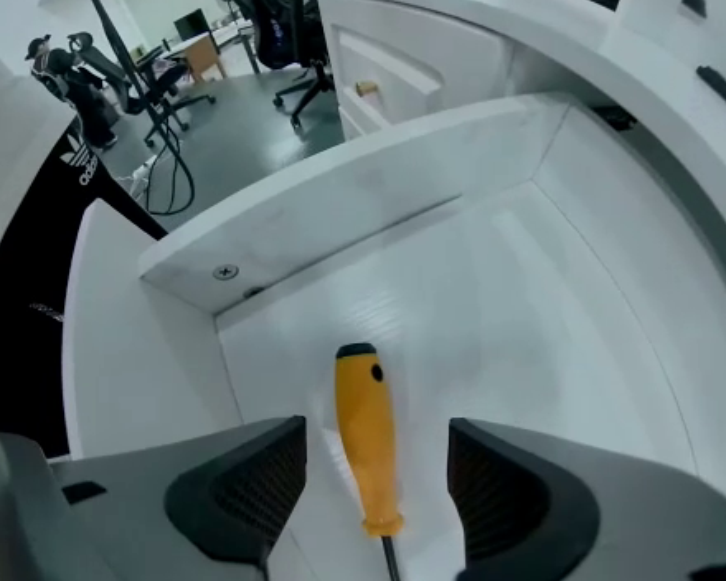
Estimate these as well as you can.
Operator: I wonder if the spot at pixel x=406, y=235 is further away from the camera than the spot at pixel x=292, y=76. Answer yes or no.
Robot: no
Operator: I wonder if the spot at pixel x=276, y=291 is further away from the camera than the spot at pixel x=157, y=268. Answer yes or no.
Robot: yes
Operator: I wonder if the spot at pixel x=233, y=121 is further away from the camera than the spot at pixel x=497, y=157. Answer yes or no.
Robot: yes
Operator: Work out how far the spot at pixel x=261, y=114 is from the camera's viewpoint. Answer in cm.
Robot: 139.9cm
